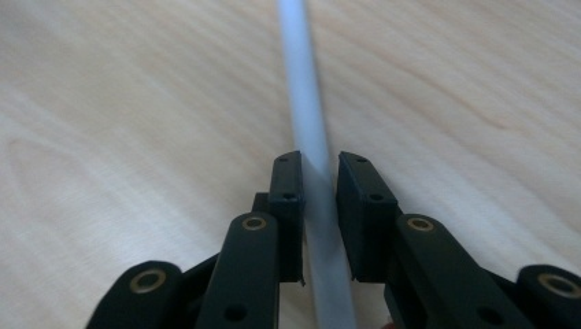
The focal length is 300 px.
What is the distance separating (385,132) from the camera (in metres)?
0.12

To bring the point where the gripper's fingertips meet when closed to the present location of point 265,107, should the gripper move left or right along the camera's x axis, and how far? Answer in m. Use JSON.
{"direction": "left", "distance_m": 0.019}

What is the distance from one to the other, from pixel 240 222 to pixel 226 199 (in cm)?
4.3

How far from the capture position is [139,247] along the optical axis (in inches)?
4.21

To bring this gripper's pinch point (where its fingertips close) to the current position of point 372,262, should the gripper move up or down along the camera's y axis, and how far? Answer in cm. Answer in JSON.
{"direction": "down", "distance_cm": 1.9}

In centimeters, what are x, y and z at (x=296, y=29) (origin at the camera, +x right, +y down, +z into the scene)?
(0.3, -5.7, 12.6)

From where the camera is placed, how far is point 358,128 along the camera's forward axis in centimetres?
12.0

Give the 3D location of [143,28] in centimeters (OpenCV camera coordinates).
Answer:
(-6.4, -5.9, 12.9)

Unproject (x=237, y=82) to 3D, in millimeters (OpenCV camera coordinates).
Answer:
(-22, -34, 123)

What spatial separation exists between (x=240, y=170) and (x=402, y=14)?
100mm

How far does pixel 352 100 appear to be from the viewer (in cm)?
12.2

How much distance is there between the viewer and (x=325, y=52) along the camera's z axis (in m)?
0.13

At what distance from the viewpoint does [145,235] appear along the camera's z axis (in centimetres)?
10.8

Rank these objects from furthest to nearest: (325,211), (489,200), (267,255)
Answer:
1. (489,200)
2. (325,211)
3. (267,255)

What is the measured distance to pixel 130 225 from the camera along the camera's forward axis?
109 mm

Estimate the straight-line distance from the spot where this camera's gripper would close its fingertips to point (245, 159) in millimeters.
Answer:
27

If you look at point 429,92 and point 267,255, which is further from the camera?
point 429,92

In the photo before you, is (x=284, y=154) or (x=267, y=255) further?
(x=284, y=154)

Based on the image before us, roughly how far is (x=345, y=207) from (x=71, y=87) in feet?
0.39

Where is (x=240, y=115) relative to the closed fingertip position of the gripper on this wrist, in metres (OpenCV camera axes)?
(-0.029, -0.026, 0.007)

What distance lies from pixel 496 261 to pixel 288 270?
0.08 m

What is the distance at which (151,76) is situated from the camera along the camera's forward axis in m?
0.12

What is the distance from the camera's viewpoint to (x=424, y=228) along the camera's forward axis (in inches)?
2.76

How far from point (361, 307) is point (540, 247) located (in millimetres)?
76

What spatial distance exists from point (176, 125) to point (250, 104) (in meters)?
0.03

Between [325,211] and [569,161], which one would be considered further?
[569,161]

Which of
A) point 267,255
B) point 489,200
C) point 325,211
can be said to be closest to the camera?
point 267,255
